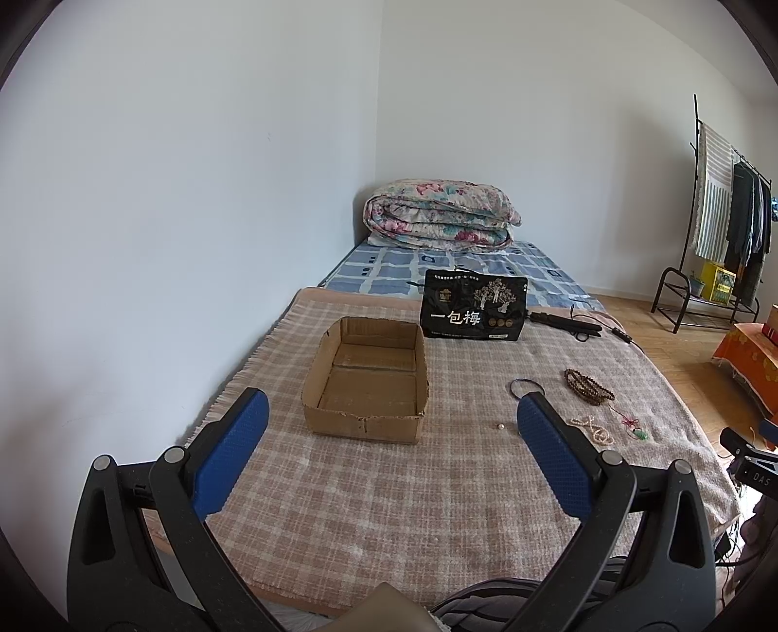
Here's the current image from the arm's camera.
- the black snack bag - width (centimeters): 14.5
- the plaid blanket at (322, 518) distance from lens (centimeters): 28.0
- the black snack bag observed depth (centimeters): 63.8
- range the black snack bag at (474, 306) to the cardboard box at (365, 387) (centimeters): 29.9
